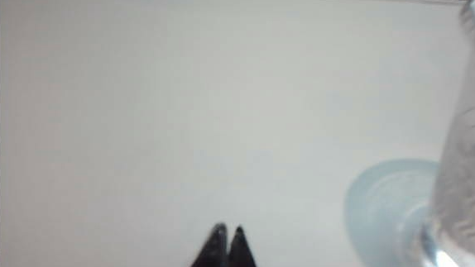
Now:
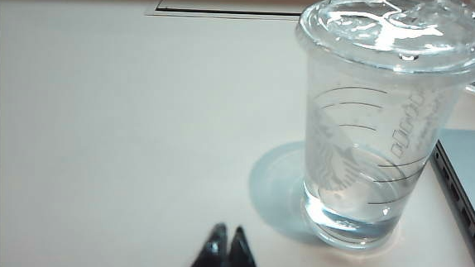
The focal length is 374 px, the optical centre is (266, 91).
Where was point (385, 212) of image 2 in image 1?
out of view
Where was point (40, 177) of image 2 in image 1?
[109, 170]
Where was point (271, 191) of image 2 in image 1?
[373, 223]
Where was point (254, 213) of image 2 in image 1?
[351, 251]
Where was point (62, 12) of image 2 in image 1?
out of view
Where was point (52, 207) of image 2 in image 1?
[119, 208]
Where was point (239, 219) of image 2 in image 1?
[332, 257]
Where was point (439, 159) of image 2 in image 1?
out of view
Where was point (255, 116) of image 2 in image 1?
[350, 119]
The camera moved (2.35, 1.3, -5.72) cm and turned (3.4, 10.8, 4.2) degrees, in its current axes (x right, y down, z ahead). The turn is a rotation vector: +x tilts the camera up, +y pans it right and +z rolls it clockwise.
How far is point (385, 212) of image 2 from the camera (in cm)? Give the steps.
Match in image 1: out of view, so can't triangulate
Estimated depth ≈ 22.8 cm
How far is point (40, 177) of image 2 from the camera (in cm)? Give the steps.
Match in image 1: (109, 170)
Lens distortion: small
With the camera's turn undone = (109, 170) rotated by (-3.4, -10.8, -4.2) degrees = (22, 219)
Disparity in y = 219 - 177 = 42 px
Pixels from centre = 219 - 91 = 128 px
Depth = (focal length * move down - pixels from centre * move ahead) / disparity = (374 * 1.3 - 128 * (-5.72)) / 42 = (486.2 - (-732.16)) / 42 = 1218.36 / 42 = 29.0 cm
